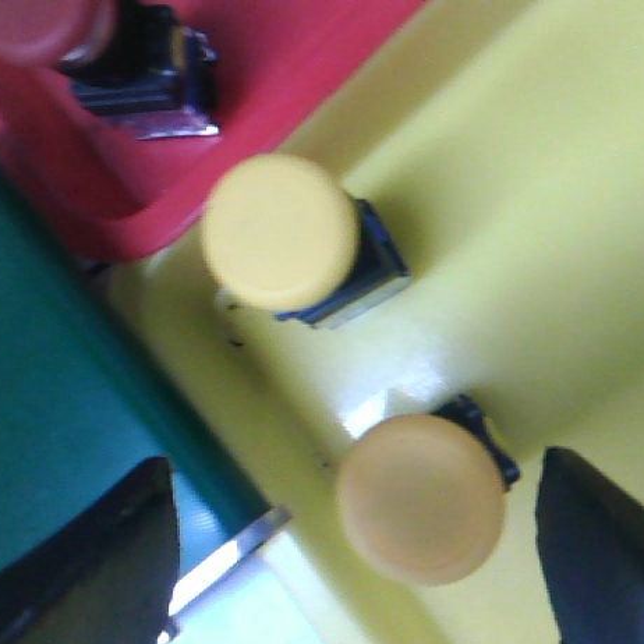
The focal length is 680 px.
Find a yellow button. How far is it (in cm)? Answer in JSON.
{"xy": [279, 236], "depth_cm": 16.3}
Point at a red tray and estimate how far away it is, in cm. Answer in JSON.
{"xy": [117, 195], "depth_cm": 24.9}
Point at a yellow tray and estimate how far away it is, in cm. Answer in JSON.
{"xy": [579, 167], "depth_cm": 22.3}
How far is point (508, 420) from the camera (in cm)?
22.5
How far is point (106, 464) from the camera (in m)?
0.177
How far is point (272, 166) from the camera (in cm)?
16.4
